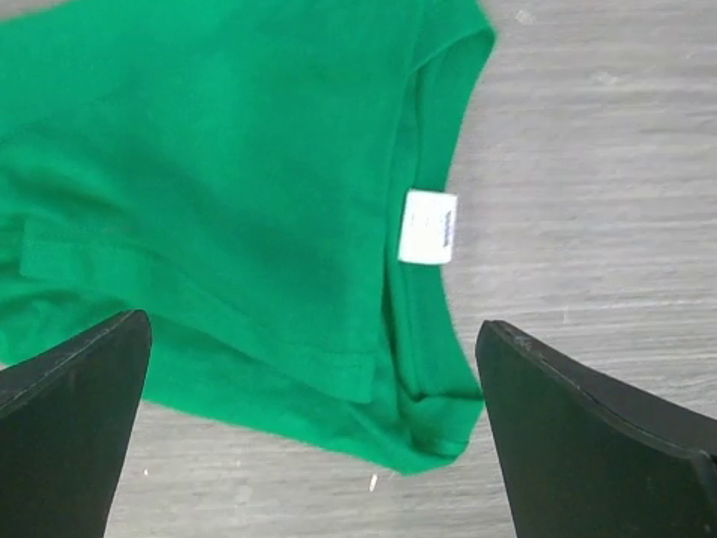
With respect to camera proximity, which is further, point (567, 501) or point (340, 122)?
point (340, 122)

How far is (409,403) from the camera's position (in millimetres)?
282

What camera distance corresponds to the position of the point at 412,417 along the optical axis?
282 mm

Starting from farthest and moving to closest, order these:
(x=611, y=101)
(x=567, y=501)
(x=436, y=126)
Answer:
1. (x=611, y=101)
2. (x=436, y=126)
3. (x=567, y=501)

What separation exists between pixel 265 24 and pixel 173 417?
0.605 ft

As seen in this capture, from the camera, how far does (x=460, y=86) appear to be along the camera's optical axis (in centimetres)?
26.7

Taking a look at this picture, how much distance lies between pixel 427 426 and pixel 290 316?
0.284 feet

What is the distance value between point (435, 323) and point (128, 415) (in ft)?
0.560

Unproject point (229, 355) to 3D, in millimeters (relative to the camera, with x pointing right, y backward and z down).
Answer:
(-59, -266, 39)

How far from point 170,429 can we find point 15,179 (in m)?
0.133

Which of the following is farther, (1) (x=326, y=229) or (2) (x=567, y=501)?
(1) (x=326, y=229)

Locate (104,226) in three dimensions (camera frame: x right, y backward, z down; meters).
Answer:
(-0.106, -0.240, -0.018)

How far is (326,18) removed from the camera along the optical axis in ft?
0.833

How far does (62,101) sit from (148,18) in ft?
0.167

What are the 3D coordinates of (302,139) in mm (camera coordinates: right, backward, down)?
(-24, -252, -56)

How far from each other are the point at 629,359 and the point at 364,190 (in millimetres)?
163

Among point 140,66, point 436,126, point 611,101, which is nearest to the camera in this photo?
point 140,66

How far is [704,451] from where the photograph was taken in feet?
0.229

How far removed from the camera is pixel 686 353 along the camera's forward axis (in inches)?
12.17

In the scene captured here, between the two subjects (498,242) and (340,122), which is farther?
(498,242)

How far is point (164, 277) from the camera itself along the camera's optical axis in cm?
25.1

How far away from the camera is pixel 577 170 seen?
288 millimetres

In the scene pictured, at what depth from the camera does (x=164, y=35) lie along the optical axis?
0.799 ft
